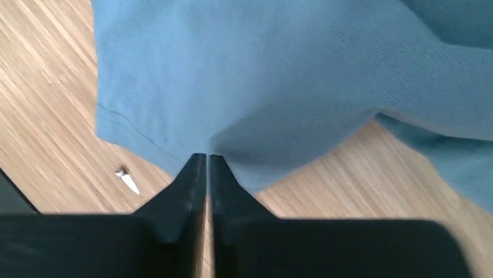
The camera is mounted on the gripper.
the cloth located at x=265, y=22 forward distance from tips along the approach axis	26 mm
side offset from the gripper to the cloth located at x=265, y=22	21 mm to the right
